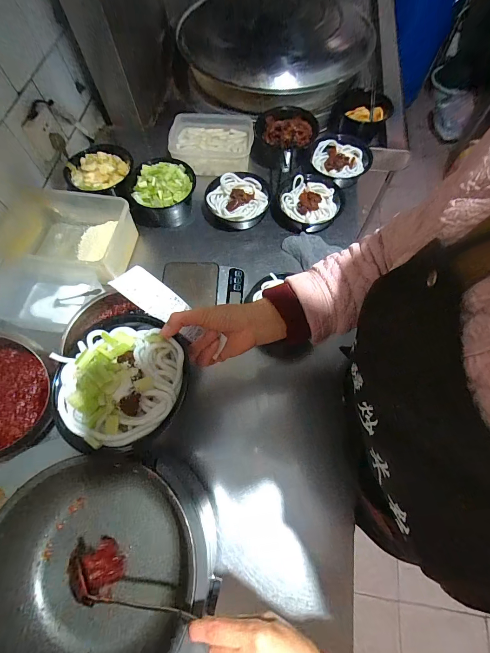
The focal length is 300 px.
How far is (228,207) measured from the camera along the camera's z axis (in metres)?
0.767

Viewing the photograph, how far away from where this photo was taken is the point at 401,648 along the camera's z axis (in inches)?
42.61

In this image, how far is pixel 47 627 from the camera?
1.322ft

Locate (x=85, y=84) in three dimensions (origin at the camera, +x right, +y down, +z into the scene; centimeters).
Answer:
(-46.9, -71.1, 88.2)

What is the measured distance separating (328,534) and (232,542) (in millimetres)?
172

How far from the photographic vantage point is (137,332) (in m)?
0.399

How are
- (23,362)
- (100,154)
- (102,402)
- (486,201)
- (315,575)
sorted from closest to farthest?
(486,201) < (102,402) < (315,575) < (23,362) < (100,154)

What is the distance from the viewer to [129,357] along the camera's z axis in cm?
36.6

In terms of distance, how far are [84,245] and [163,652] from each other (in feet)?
2.604

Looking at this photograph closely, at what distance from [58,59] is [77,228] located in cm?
46.2

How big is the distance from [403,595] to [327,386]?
113.4 centimetres

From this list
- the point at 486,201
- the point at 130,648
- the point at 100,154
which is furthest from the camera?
the point at 100,154

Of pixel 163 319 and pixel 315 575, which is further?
pixel 315 575

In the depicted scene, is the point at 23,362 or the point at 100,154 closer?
the point at 23,362

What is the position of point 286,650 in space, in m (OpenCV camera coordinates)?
(0.037, 0.295, 0.274)

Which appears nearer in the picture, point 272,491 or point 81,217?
point 272,491

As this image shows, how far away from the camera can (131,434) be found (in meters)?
0.344

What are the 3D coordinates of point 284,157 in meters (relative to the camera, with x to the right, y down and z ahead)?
(0.112, -0.482, 0.856)

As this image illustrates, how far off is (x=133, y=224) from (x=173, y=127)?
0.355 metres

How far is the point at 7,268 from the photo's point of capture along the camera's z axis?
689 millimetres

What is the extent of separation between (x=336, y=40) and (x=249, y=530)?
1614mm

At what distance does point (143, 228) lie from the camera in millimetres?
789

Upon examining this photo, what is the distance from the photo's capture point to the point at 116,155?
0.800m
